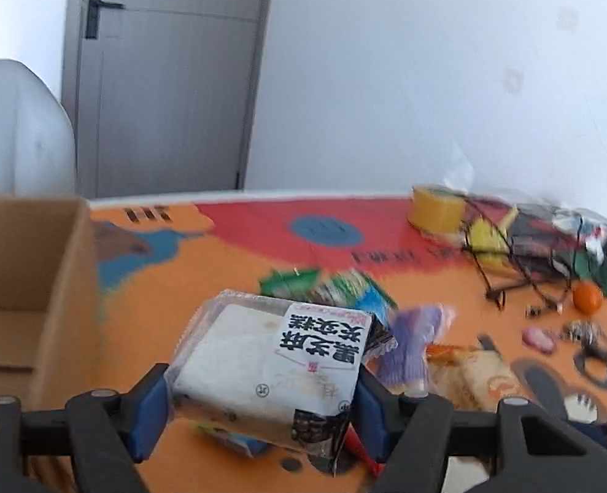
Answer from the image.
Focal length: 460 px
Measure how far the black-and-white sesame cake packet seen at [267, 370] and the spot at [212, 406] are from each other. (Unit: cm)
About 1.9 cm

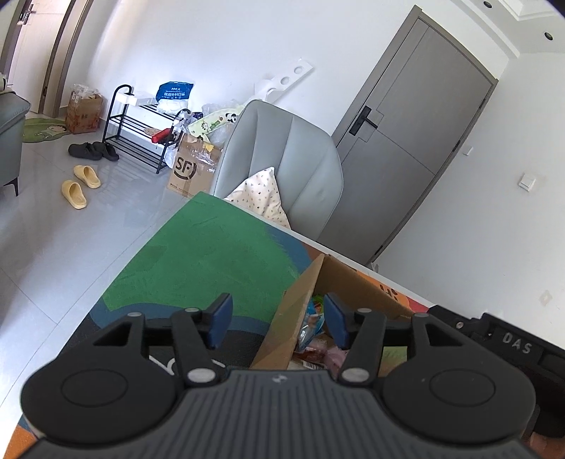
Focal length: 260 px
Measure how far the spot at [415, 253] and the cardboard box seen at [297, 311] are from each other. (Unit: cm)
About 171.9 cm

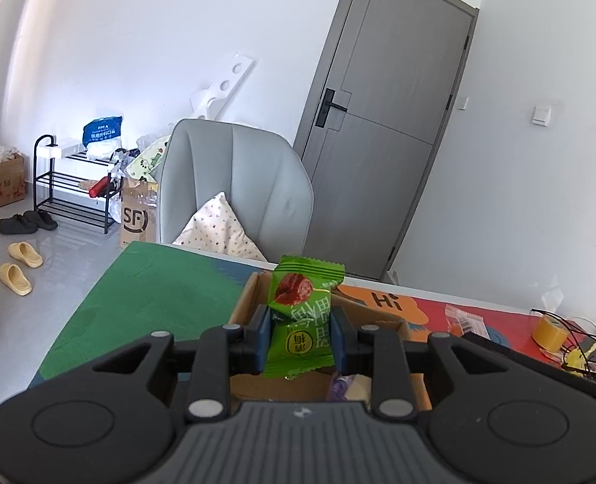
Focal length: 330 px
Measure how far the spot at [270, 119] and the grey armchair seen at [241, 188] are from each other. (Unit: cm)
About 100.3 cm

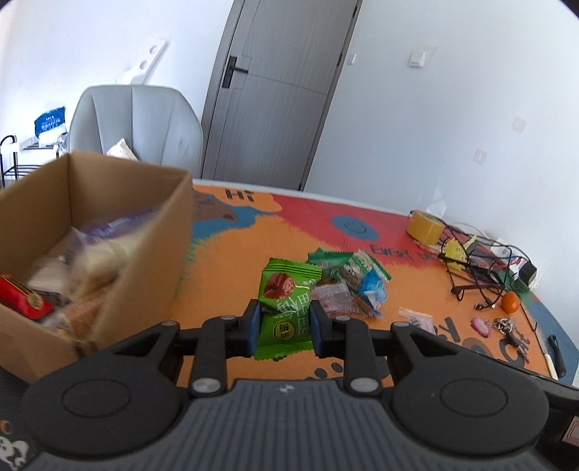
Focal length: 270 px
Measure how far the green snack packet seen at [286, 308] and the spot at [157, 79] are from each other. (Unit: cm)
About 184.5 cm

